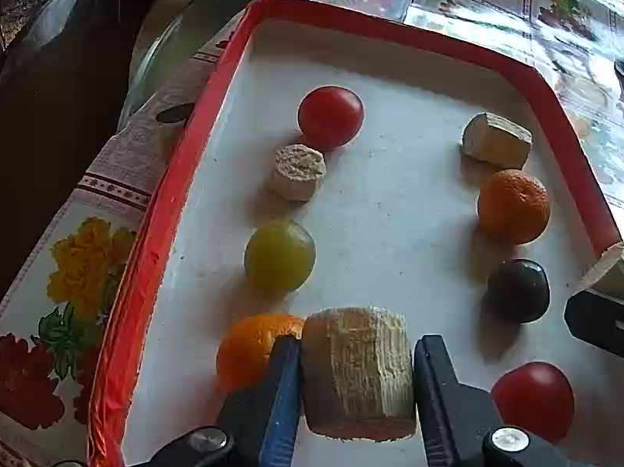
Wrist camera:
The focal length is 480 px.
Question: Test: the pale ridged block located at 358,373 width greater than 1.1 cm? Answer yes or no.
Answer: Yes

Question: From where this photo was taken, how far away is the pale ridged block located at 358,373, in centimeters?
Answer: It's about 10.6 cm away.

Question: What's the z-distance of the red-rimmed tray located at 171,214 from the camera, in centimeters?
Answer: I'd say 16.4 cm.

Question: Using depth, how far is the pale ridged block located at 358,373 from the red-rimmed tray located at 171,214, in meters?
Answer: Close to 0.097 m.

